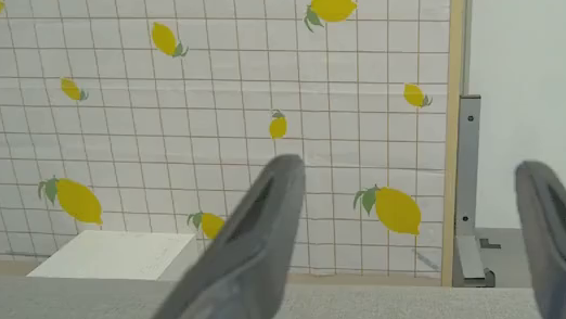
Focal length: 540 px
**Question:** Check: the spot at 90,13 nearer than 50 centimetres to camera?
**Answer:** No.

**Question:** how far away is the spot at 90,13 from the spot at 333,137
No need to be exact. Write numbers in words.
**Answer:** Forty-five centimetres.

**Question:** Check which of the spot at 421,64 and the spot at 205,198 is farther from the camera.
**Answer:** The spot at 205,198.

**Question:** The spot at 333,137 further away than the spot at 55,149?
**Answer:** No.

**Question:** Distance, the spot at 55,149 to the spot at 421,64? No need to be exact. Write numbers in words.
**Answer:** Sixty-seven centimetres.

**Question:** How far off is the spot at 205,198 from the spot at 523,52? No need to be exact. Write numbers in words.
**Answer:** Sixty-four centimetres.

